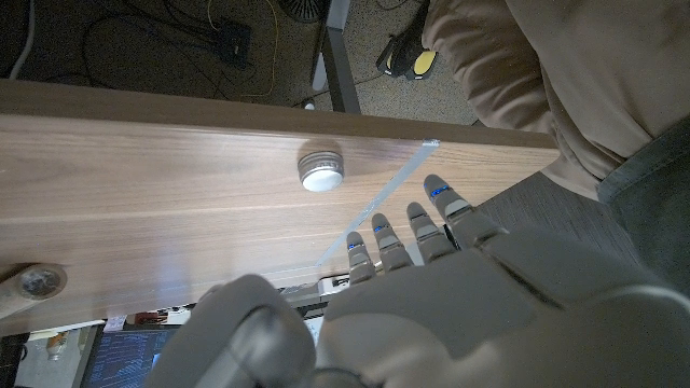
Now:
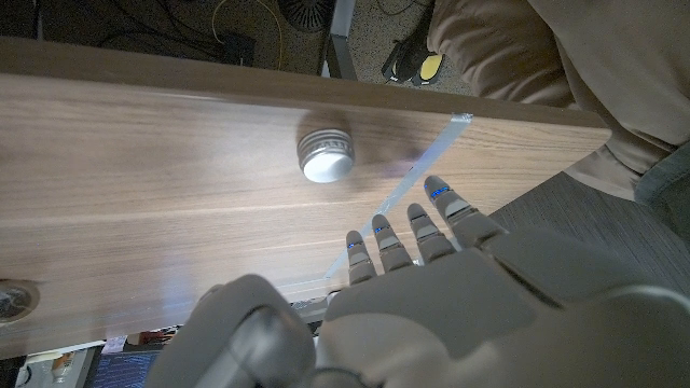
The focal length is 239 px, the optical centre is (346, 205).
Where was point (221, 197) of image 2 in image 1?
[232, 199]
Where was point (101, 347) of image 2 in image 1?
[103, 325]
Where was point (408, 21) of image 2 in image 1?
[403, 16]
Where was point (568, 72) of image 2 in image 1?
[545, 82]
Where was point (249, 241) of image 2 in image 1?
[251, 234]
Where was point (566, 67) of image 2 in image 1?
[544, 77]
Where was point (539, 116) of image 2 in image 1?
[497, 139]
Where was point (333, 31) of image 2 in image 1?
[329, 24]
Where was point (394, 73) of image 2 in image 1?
[388, 67]
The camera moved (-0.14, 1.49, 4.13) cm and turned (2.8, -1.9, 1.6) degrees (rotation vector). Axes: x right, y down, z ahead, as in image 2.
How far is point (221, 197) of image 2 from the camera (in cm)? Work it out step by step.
In image 1: (232, 199)
Lens distortion: small
Corrected for the turn = (232, 199) rotated by (-2.8, 1.9, -1.6) degrees = (242, 214)
Shift in x = 242 - 221 = 21 px
Pixels from centre = 242 - 346 = -104 px
Depth = (focal length * move right - pixels from centre * move ahead) / shift = (239 * (-0.14) - (-104) * 4.13) / 21 = (-33.46 - (-429.52)) / 21 = 396.06 / 21 = 18.9 cm
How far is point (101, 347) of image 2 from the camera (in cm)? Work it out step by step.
In image 1: (103, 325)
Lens distortion: small, but non-square pixels can throw off triangulation
Depth ~ 62.2 cm
